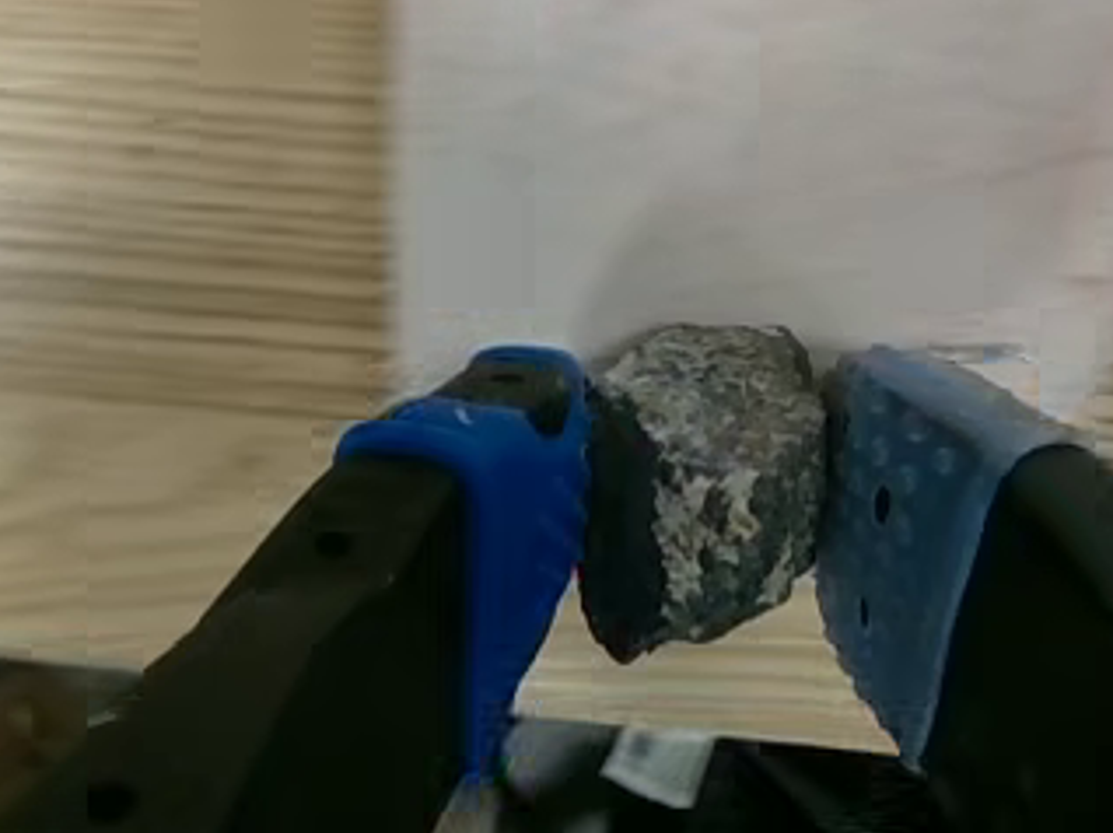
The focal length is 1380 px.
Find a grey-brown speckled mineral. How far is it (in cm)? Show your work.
Location: (701, 414)
Opposite edges: (594, 488), (821, 500)
Size in pixels = √((821 - 594)² + (500 - 488)²) = 227 px
Real size ≈ 2.5 cm
Distance from the camera = focal length × real size / size in pixels = 1380 × 2.5 / 227 = 15.2 cm
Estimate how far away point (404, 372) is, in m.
0.14
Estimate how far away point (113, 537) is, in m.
0.15
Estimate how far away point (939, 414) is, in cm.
12.8
